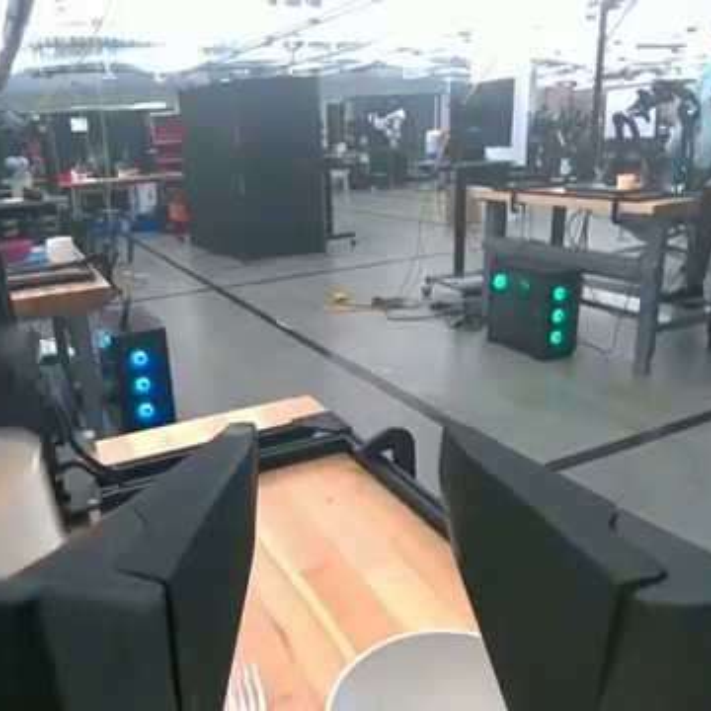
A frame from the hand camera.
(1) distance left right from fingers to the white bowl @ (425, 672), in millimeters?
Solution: Roughly 80 millimeters right for the white bowl @ (425, 672).
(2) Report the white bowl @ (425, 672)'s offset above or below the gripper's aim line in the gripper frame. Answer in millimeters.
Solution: The up/down offset of the white bowl @ (425, 672) from the tool axis, in the gripper's own frame, is 302 millimeters down.
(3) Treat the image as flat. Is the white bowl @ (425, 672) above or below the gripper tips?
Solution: In the image, the white bowl @ (425, 672) is below the gripper tips.
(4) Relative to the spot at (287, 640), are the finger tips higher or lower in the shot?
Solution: In the shot, the finger tips appear higher than the spot at (287, 640).
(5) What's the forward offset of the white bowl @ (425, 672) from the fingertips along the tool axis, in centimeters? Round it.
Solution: About 23 centimeters, forward only.
